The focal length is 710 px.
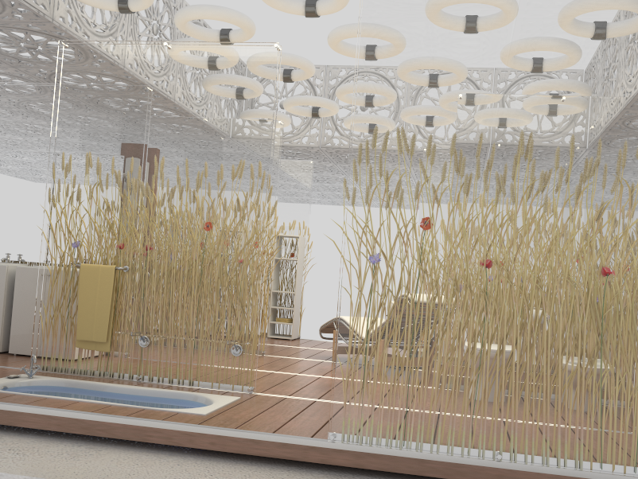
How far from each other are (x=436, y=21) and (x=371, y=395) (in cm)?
204

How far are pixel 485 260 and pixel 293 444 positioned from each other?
4.70ft

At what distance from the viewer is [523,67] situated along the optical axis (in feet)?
12.1

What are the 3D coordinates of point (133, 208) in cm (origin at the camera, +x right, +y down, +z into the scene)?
(-142, -23, 543)

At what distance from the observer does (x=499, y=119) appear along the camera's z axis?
3.70 meters

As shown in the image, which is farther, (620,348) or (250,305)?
(250,305)

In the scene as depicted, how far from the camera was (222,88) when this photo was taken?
5.36 meters

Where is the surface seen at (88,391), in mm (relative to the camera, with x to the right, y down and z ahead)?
(-1634, 1082, 5018)

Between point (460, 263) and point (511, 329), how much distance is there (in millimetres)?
422

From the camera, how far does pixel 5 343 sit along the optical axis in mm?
6413

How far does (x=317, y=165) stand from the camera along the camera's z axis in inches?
466

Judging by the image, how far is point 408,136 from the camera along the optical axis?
379 cm

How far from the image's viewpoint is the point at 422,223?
12.3 feet

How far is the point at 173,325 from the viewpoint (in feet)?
17.4

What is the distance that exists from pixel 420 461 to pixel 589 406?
909 millimetres

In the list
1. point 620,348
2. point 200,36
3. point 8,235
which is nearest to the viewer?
point 620,348

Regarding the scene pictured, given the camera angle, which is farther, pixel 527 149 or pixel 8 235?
pixel 8 235

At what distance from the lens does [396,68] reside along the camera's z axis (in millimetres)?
3832

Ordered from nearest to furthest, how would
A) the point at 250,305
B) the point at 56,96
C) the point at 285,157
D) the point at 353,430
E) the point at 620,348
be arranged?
the point at 620,348
the point at 353,430
the point at 250,305
the point at 56,96
the point at 285,157

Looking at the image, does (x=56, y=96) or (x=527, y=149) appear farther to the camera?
(x=56, y=96)

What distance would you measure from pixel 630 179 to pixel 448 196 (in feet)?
3.00

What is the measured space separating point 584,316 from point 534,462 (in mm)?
788

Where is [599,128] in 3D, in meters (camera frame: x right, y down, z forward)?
(1.44, -0.57, 3.60)
